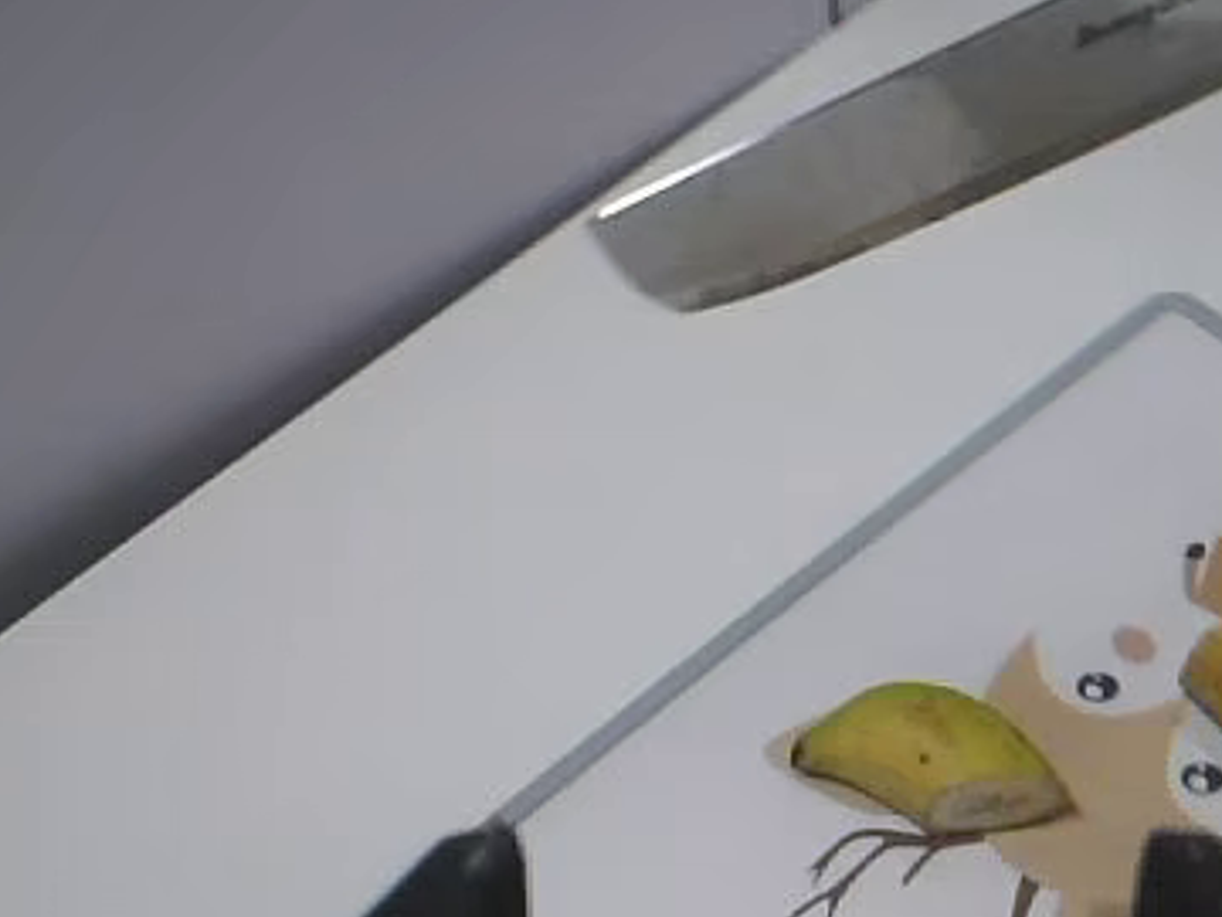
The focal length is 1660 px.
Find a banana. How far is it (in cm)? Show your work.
Pixel: (924, 748)
Edge pixels: (837, 710), (1057, 817)
Size in pixels = √((1057 − 837)² + (817 − 710)²) = 245 px
Real size ≈ 6.6 cm
Distance from the camera = focal length × real size / size in pixels = 1660 × 6.6 / 245 = 44.7 cm
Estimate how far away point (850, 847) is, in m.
0.462
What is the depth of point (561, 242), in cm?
62.0
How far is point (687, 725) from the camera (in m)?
0.492
